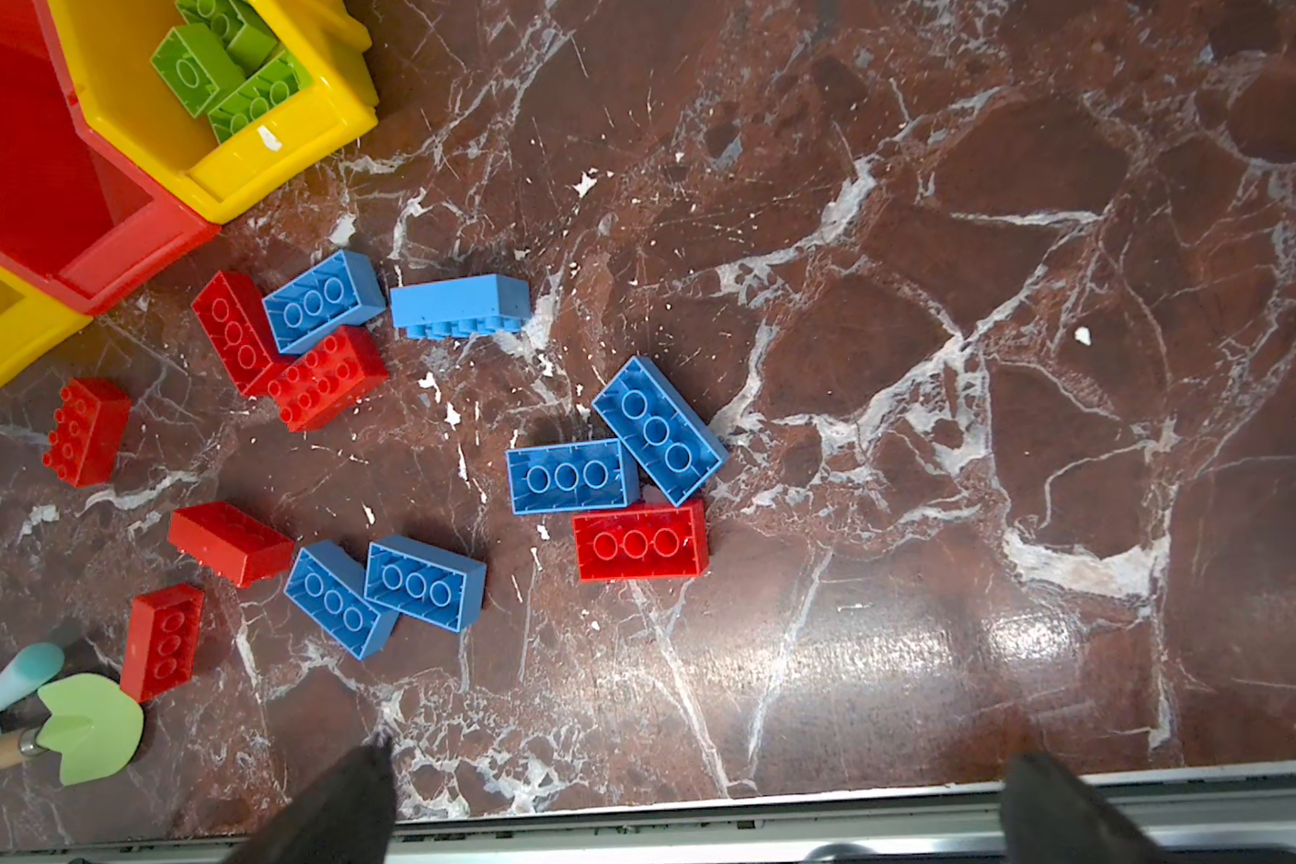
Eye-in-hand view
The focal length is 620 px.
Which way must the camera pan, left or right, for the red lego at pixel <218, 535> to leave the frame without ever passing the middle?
right
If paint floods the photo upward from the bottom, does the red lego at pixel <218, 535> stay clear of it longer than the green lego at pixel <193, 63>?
no
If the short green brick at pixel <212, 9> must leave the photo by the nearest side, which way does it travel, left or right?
left
